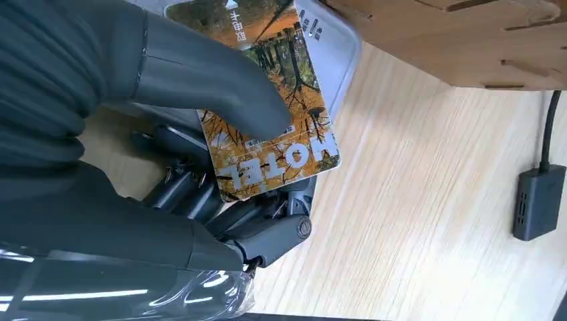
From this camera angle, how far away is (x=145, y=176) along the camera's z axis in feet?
0.53

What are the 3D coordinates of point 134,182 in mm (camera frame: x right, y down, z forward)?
(-84, 11, 161)

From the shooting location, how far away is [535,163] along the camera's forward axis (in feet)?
0.93

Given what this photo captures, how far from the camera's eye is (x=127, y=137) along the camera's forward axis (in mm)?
154

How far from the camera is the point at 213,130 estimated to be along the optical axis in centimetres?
12.6

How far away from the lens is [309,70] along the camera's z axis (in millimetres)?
126

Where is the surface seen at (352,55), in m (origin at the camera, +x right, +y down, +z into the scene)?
(0.040, -0.063, 0.169)

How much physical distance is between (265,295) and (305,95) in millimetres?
139

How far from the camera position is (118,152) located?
15.5 cm

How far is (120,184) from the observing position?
0.520ft

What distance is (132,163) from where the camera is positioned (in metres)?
0.16
